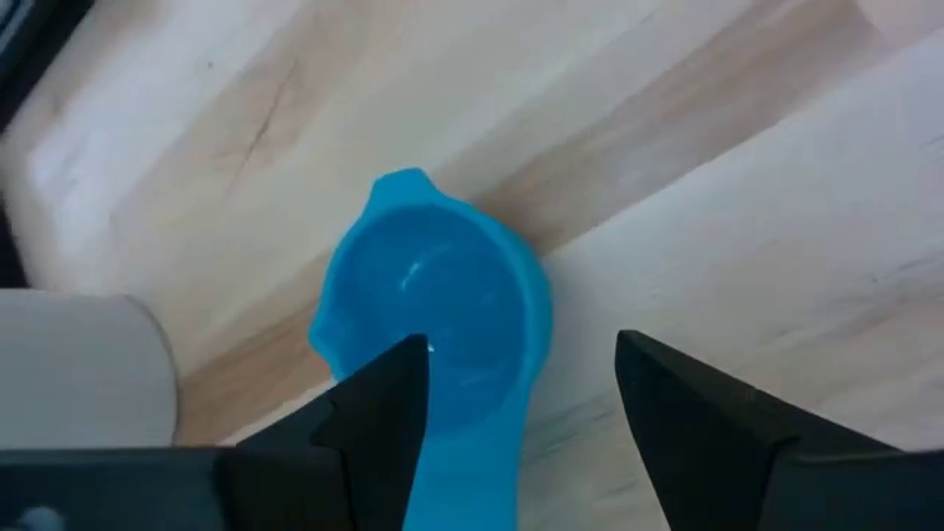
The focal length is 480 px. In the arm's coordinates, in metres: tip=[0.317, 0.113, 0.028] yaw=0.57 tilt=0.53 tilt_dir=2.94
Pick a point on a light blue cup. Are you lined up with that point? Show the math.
Light blue cup: at (435, 325)
Going straight down, the gripper lands at: (561, 335)
Offset right in the picture ≈ -0.042 m
Offset up in the picture ≈ 0.002 m
Picture right, in the arm's axes = (cos(yaw), sin(yaw)) = (cos(0.57), sin(0.57)) = (0.842, 0.540)
Picture up, in the arm's axes = (-sin(yaw), cos(yaw)) = (-0.540, 0.842)
Move = offset right × picture right + offset up × picture up = -0.042 × (0.842, 0.540) + 0.002 × (-0.540, 0.842) = (-0.036, -0.021) m
New position = tip + move = (0.317, 0.113) + (-0.036, -0.021) = (0.281, 0.092) m
Length of the move = √((-0.036)² + (-0.021)²) = 0.042 m
Lined up (within 0.02 m)? 0.042 ≥ 0.02, so no
